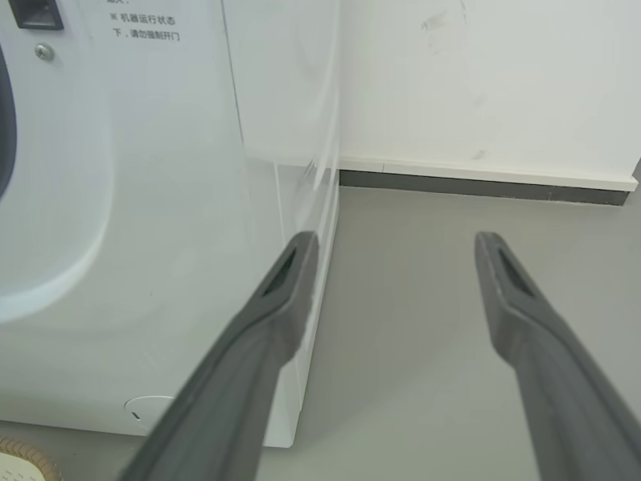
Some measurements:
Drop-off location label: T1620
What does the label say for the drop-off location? T1620
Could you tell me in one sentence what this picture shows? Two grey gripper fingers reach over a plain grey floor beside a white front-loading appliance, with a white wall behind.
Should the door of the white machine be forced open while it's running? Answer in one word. No
Not the pixel distance, the real one: how far is the spot at 430,371 from the white wall seen at 520,56, in inches? 23.7
Compute the depth of the white wall seen at 520,56 in camera coordinates. (in inches) 27.3
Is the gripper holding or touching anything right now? No, its fingers are open and there is nothing between them.
